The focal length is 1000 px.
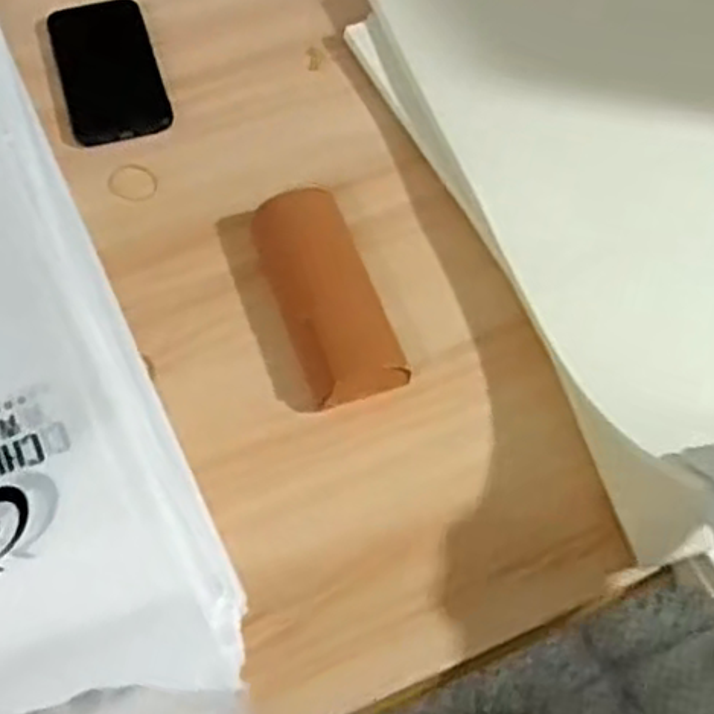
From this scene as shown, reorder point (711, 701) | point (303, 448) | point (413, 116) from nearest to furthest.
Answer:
point (303, 448), point (413, 116), point (711, 701)

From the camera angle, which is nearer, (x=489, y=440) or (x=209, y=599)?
(x=209, y=599)

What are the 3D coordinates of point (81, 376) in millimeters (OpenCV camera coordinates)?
(-173, 12, 623)

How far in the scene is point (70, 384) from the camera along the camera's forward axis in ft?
2.03

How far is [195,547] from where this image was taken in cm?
58.9

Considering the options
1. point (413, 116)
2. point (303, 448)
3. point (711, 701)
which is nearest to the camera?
point (303, 448)

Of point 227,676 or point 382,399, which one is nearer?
point 227,676

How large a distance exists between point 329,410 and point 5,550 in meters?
0.21

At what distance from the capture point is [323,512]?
2.006 feet

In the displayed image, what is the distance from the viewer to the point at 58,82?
0.77 meters

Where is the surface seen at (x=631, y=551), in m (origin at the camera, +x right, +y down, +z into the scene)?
(0.161, 0.114, 0.605)

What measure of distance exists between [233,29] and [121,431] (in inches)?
14.92

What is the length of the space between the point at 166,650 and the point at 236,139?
383 millimetres

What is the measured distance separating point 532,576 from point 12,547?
0.993 ft

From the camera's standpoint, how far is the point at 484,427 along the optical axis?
2.132ft

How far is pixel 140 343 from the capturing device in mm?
665

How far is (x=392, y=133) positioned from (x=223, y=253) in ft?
0.55

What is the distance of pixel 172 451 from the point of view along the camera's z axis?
0.62m

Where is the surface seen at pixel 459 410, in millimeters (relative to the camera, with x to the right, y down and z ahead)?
(66, 34, 656)

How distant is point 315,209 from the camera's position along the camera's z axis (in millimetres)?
684

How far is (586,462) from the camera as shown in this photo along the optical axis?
0.64m

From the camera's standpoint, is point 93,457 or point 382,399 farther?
point 382,399

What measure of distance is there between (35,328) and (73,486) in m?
0.11
